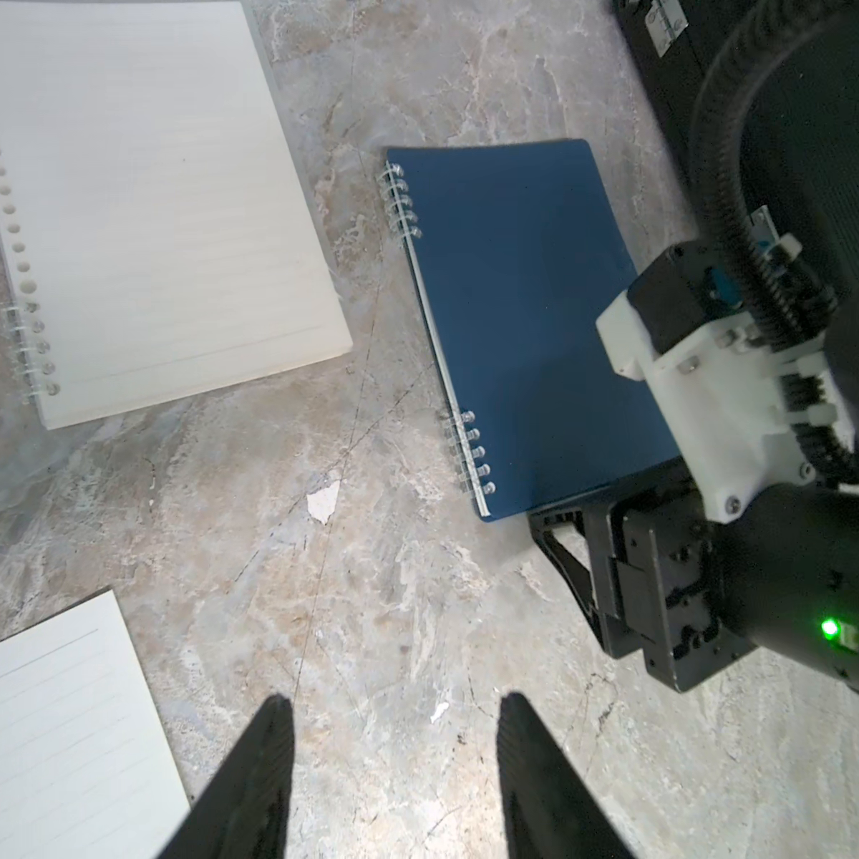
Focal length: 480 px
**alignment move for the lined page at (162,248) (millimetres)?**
left by 120 mm, then up by 57 mm

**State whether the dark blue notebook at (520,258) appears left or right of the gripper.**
right

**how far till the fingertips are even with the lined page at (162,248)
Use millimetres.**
200 mm

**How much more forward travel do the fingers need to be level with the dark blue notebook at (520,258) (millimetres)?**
255 mm

